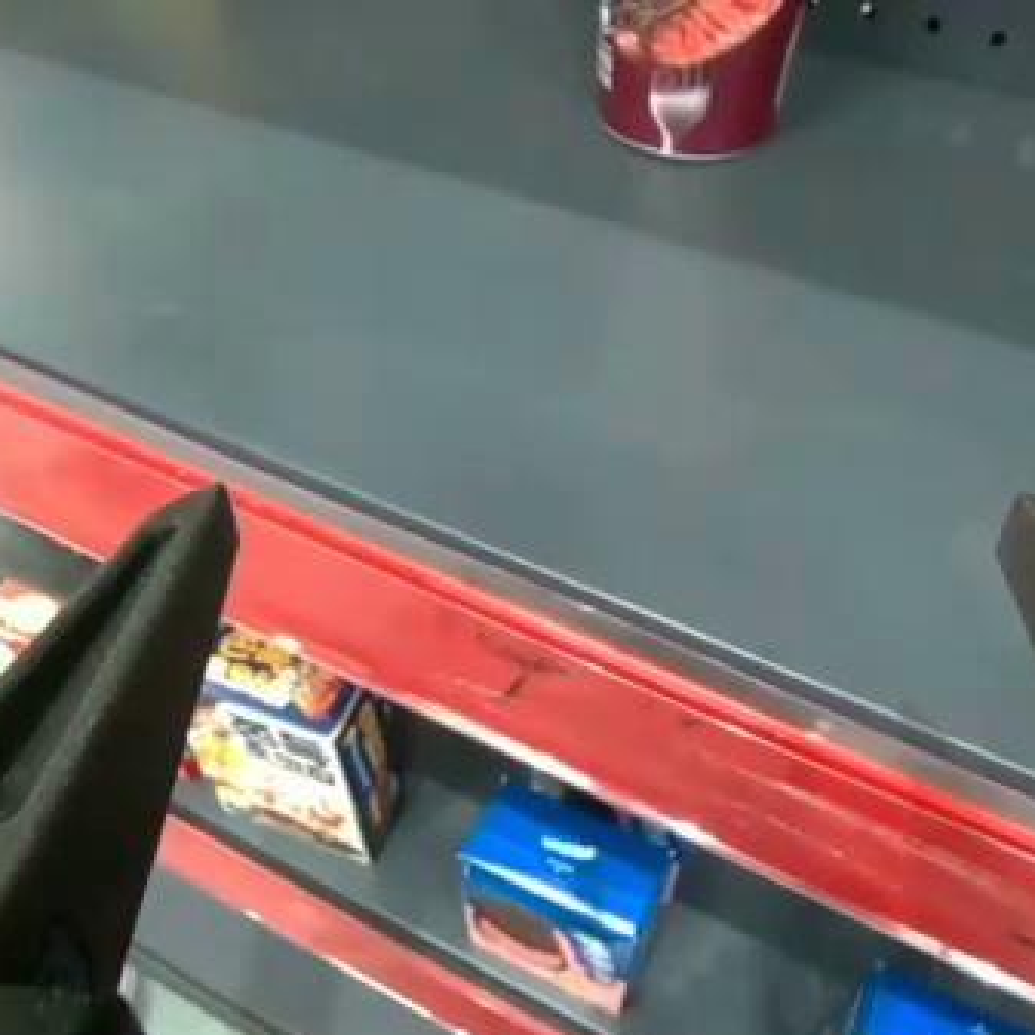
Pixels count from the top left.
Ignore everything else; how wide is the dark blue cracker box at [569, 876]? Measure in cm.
It measures about 9.3 centimeters.
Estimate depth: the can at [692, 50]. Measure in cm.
Roughly 34.9 centimeters from the viewpoint.
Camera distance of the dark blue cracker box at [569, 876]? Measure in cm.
The depth is 45.6 centimeters.
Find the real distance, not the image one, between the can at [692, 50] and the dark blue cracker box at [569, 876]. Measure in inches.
I get 13.5 inches.
